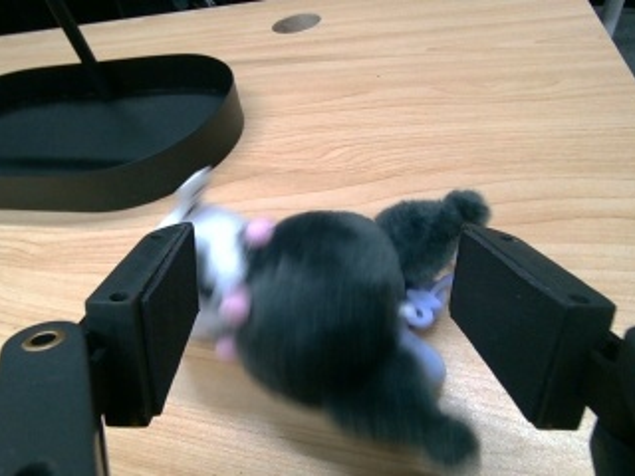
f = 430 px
**How far back from the lens is the spot at (x=544, y=356) (inches)? Number only.**
3

**Which has the larger distance to the camera, the spot at (x=542, y=201) or the table located at (x=487, y=110)?**
table located at (x=487, y=110)

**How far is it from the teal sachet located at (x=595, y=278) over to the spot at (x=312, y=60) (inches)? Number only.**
Can't see any teal sachet.

**How much distance separates the camera from the spot at (x=598, y=304) (inches)? Number only.**
3

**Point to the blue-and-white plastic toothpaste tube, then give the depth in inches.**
Not in the image.

